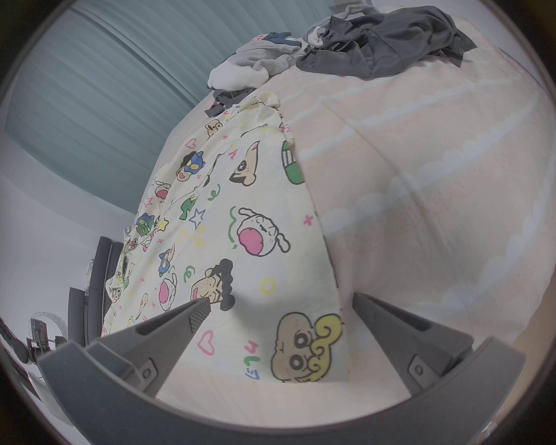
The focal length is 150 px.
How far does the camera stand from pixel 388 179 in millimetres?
88

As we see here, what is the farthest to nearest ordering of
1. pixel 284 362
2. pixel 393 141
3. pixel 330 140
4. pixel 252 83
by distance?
pixel 252 83
pixel 330 140
pixel 393 141
pixel 284 362

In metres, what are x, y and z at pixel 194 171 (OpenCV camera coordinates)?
(-0.145, -0.089, 0.235)

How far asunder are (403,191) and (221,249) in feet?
0.481

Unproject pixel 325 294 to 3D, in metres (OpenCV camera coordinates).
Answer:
(0.027, 0.040, 0.077)

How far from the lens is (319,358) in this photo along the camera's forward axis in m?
0.064

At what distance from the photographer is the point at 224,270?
0.387 ft

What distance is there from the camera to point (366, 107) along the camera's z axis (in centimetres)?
12.2

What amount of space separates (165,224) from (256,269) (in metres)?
0.208

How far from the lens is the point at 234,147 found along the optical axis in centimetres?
16.6

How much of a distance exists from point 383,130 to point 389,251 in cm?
10.5

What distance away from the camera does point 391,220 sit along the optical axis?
0.079 metres

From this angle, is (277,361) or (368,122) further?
(368,122)

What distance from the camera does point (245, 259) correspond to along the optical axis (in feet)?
0.368

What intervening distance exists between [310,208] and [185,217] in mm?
172

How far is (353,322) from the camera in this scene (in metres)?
0.067

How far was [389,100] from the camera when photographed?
111 mm

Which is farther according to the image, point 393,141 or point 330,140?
point 330,140

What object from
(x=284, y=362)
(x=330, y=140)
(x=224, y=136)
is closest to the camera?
(x=284, y=362)

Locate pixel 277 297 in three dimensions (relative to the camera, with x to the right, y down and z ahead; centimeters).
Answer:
(0.0, 4.7, 8.9)

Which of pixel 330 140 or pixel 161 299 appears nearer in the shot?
pixel 330 140

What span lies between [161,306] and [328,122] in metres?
0.295

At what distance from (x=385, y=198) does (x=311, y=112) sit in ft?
0.469
